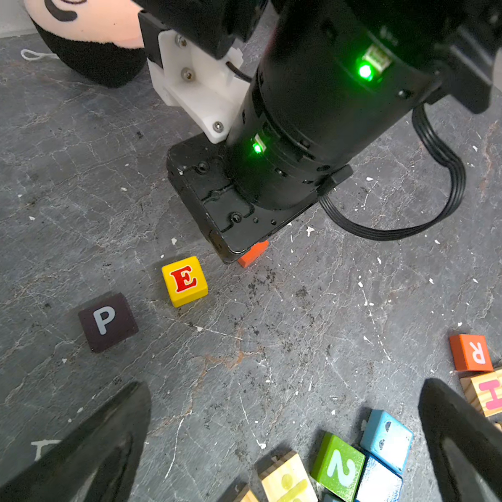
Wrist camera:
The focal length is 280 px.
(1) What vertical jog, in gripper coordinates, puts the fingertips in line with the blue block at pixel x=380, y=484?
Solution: down: 14.8 centimeters
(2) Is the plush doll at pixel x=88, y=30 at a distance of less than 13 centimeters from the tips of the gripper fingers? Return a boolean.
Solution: false
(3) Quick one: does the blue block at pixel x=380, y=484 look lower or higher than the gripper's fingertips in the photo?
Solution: lower
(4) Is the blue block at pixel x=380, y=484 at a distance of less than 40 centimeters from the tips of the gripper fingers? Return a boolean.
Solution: true
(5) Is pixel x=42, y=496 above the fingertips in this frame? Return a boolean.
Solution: false
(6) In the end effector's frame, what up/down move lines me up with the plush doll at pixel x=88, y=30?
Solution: up: 13.1 centimeters
